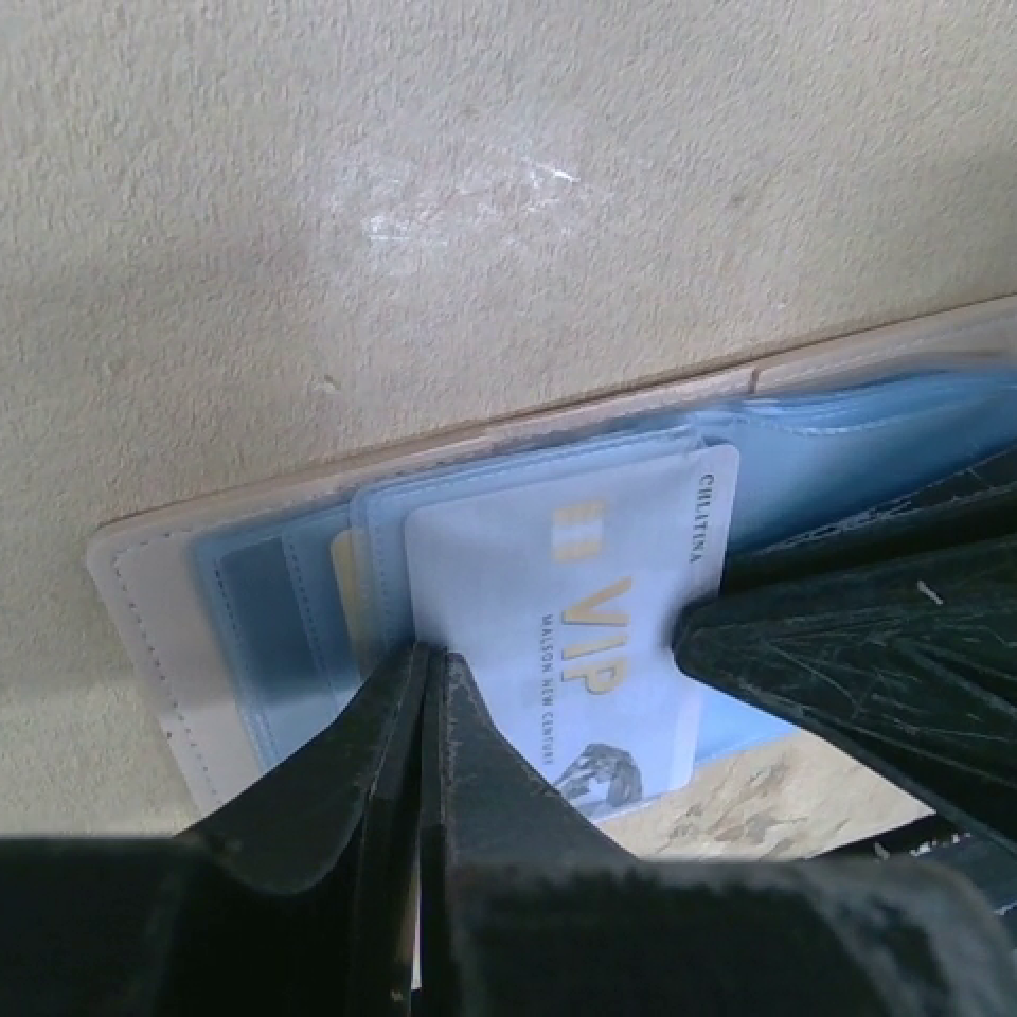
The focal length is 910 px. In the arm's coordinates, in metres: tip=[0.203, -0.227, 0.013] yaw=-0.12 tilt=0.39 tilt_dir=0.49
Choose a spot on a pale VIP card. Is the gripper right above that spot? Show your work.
Pale VIP card: pixel (558, 566)
Going straight down, the gripper lands at: (413, 633)
Gap right in the image ≈ 0.024 m
Gap up in the image ≈ 0.012 m
Image right, in the arm's axes = (cos(yaw), sin(yaw)) = (cos(-0.12), sin(-0.12)) = (0.993, -0.120)
Image up, in the arm's axes = (-sin(yaw), cos(yaw)) = (0.120, 0.993)
Move = gap right × image right + gap up × image up = 0.024 × (0.993, -0.120) + 0.012 × (0.120, 0.993) = (0.025, 0.009) m
Goal = tip + move = (0.203, -0.227) + (0.025, 0.009) = (0.228, -0.218) m
Length of the move = √(0.025² + 0.009²) = 0.027 m
Lined up (within 0.02 m)? 0.027 ≥ 0.02, so no
